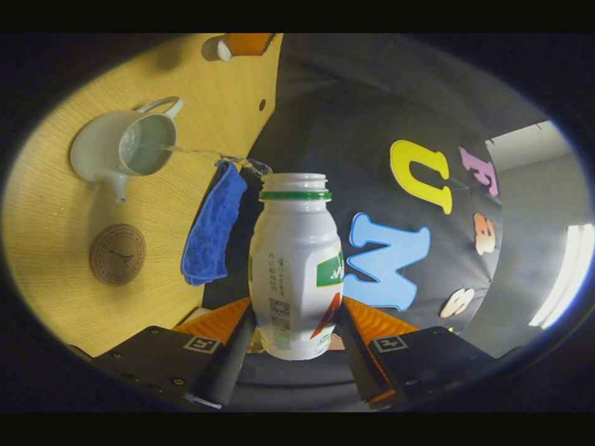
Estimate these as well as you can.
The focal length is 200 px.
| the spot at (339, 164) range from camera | 56.1 cm |
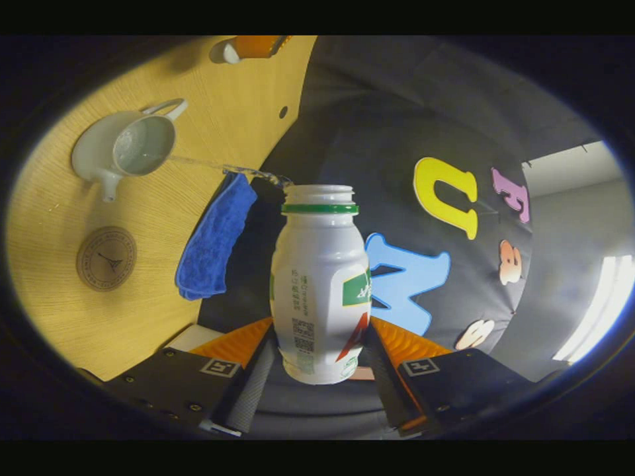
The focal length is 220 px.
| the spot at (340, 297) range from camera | 10.1 cm |
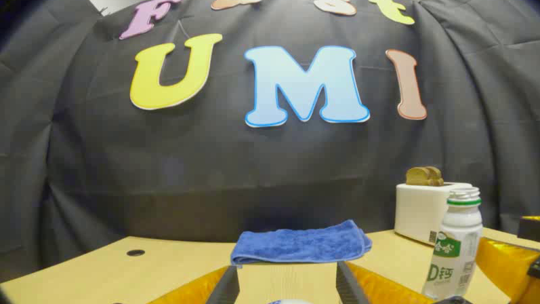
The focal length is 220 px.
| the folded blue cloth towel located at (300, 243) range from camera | 50.9 cm |
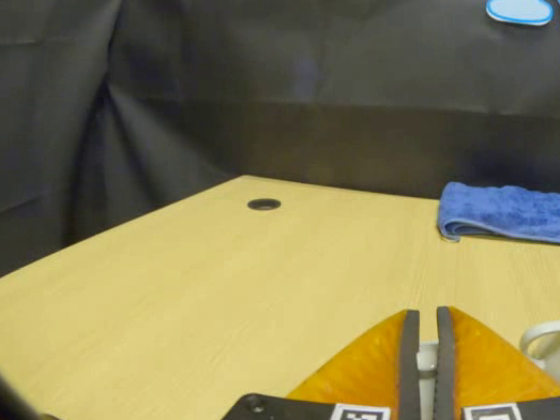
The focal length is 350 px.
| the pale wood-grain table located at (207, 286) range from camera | 37.2 cm |
